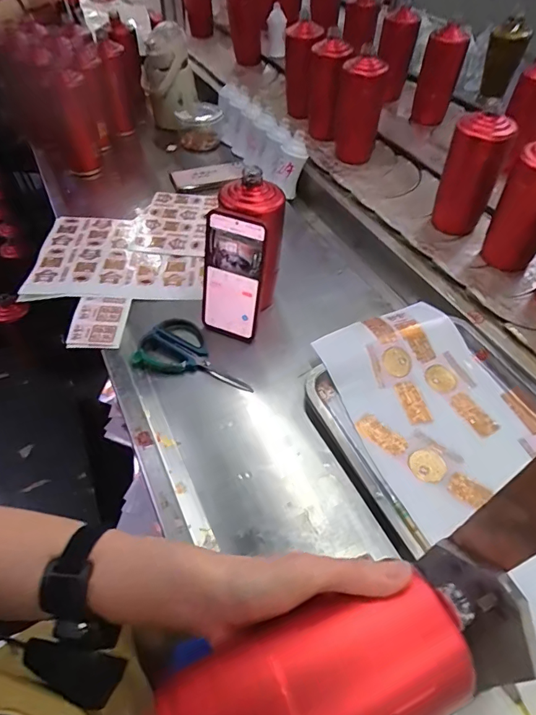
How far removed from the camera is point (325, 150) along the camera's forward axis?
94.5cm

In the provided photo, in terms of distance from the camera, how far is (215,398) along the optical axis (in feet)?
1.77

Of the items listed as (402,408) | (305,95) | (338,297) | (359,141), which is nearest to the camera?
(402,408)

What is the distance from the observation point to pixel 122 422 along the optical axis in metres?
0.81

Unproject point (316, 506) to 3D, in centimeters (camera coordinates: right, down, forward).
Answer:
(5.1, 15.7, 45.5)

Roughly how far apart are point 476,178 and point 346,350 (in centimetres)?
37.8

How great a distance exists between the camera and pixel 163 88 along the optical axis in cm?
100.9

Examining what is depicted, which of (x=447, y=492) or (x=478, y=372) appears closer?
(x=447, y=492)

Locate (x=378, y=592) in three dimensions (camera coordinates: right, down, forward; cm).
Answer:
(6.6, 14.0, 25.8)

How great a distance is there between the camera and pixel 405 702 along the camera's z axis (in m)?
0.23

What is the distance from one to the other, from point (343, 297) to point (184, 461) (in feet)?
1.20

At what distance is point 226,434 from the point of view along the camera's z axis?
1.657ft

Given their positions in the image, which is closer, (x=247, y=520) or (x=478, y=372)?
(x=247, y=520)

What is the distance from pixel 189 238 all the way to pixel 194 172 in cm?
24.1

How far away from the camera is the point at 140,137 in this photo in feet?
3.17

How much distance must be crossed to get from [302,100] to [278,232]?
650mm

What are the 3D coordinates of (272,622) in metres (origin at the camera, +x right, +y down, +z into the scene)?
(0.003, 0.158, 0.258)

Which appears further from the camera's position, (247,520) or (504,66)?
(504,66)

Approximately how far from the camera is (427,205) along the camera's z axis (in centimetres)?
80.5

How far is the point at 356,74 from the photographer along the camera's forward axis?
841 mm

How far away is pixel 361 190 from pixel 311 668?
2.674ft

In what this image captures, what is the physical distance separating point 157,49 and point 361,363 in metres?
0.93

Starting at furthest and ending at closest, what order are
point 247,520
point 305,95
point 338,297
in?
1. point 305,95
2. point 338,297
3. point 247,520
